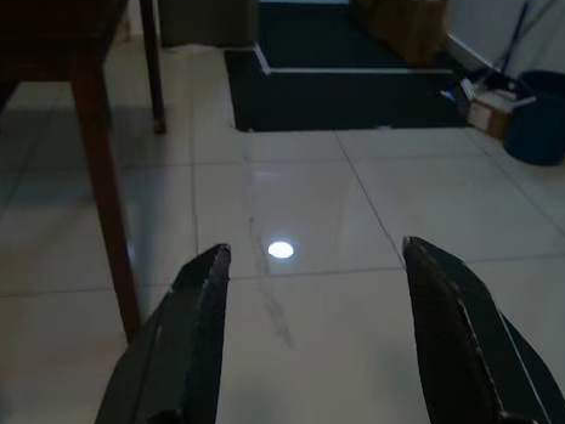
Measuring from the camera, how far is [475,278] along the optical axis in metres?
0.103

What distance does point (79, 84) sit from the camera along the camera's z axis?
72.5cm

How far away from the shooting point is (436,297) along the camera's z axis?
9.1 cm

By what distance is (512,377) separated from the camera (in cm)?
7.2

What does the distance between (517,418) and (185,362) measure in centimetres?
4.6

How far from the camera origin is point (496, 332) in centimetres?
7.8

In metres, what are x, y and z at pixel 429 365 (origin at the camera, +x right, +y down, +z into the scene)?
(0.025, 0.026, 0.087)

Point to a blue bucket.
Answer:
(544, 117)

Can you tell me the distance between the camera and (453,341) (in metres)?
0.082

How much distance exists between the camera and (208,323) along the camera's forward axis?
3.30 inches

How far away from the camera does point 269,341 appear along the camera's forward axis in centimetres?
111.4

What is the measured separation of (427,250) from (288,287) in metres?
1.143

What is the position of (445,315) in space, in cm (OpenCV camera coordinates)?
(2.8, 1.8, 8.6)
